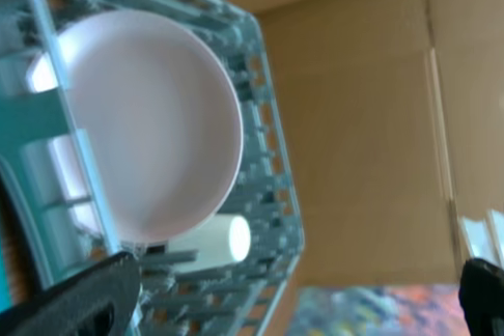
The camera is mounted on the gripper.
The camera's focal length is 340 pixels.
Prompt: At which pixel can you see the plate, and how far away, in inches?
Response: (150, 128), 11.3 inches

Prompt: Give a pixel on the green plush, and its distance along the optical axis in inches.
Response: I can't spot any green plush.

